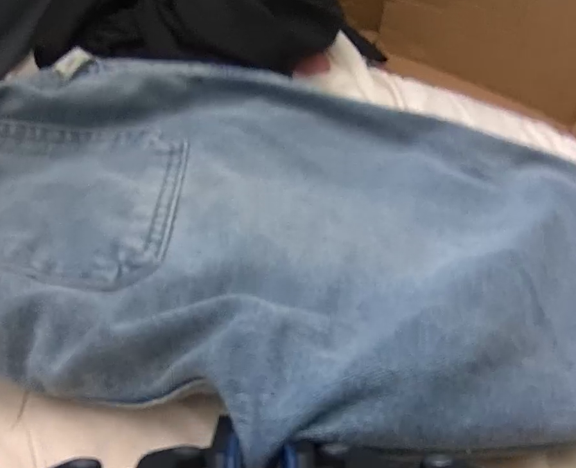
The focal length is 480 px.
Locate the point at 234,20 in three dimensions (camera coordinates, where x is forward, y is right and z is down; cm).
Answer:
(35.6, -3.9, -17.2)

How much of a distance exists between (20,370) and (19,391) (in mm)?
18

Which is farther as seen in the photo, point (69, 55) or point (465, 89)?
point (465, 89)

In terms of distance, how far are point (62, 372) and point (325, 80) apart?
1.059 feet

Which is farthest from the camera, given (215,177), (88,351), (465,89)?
(465,89)

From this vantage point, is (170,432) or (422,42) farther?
(422,42)

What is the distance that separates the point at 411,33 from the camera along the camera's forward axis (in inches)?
24.77

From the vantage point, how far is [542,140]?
428 mm

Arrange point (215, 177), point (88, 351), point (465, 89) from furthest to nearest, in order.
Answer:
1. point (465, 89)
2. point (215, 177)
3. point (88, 351)

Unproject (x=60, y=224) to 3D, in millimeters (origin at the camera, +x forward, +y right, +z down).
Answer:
(219, -111, -8)

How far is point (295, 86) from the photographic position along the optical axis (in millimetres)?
337

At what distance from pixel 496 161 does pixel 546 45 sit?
0.34 meters

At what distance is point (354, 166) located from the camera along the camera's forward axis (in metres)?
0.31

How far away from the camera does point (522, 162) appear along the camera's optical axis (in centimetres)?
35.8

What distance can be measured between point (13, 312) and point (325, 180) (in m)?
0.19

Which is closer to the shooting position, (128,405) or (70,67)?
(128,405)

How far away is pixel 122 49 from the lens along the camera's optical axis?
13.78 inches

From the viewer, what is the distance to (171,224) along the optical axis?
0.757ft

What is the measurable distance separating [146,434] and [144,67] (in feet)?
0.81

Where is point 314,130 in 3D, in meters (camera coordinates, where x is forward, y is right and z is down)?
(0.327, 0.019, -0.071)

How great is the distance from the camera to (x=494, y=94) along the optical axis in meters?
0.61

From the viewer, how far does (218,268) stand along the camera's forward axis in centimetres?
21.2

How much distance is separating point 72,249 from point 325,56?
288mm
